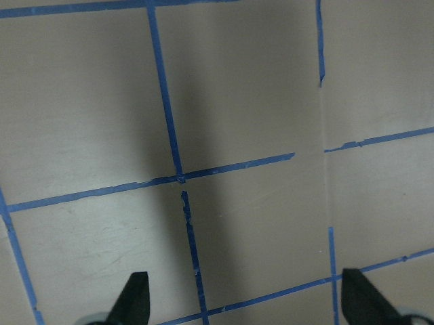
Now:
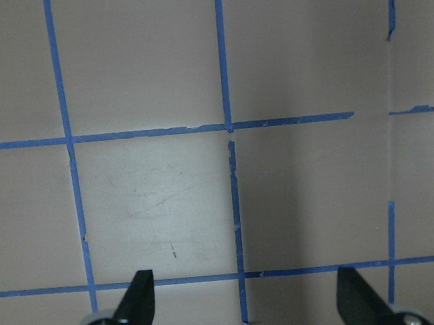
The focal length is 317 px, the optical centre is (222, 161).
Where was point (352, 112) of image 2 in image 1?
[293, 153]
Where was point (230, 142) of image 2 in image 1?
[183, 192]
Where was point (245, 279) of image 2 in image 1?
[208, 317]
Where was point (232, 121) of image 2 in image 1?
[183, 172]
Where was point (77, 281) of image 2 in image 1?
out of view
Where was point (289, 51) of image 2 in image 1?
[233, 101]
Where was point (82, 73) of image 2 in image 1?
[13, 138]
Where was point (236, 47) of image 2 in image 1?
[181, 100]
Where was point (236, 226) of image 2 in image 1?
[196, 270]
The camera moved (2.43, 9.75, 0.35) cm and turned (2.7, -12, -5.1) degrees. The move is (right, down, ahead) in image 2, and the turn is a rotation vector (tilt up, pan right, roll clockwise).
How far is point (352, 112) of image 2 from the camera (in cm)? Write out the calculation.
In image 1: (293, 153)
Lens distortion: small
With the camera's turn undone = (293, 153) rotated by (-2.7, 12, 5.1) degrees = (367, 178)
Parallax in y = 178 − 112 = 66 px
Pixels from centre = 178 − 161 = 17 px
Depth = (focal length × move down − pixels from centre × move ahead) / parallax = (317 × 9.75 − 17 × 0.35) / 66 = (3090.75 − 5.95) / 66 = 3084.8 / 66 = 46.7 cm
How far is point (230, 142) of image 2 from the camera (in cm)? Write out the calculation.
In image 1: (183, 192)
Lens distortion: small
With the camera's turn undone = (183, 192) rotated by (-2.7, 12, 5.1) degrees = (246, 206)
Parallax in y = 206 − 142 = 64 px
Pixels from centre = 206 − 161 = 45 px
Depth = (focal length × move down − pixels from centre × move ahead) / parallax = (317 × 9.75 − 45 × 0.35) / 64 = (3090.75 − 15.75) / 64 = 3075 / 64 = 48.0 cm
